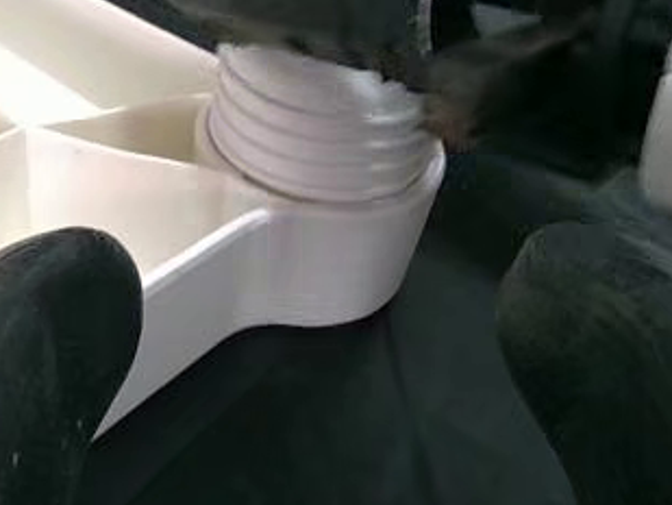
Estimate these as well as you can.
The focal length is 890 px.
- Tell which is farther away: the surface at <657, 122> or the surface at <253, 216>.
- The surface at <253, 216>
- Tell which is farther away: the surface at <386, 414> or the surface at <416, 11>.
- The surface at <386, 414>
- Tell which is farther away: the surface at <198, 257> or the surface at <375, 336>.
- The surface at <375, 336>
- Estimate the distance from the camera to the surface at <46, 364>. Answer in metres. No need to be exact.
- ~0.07m
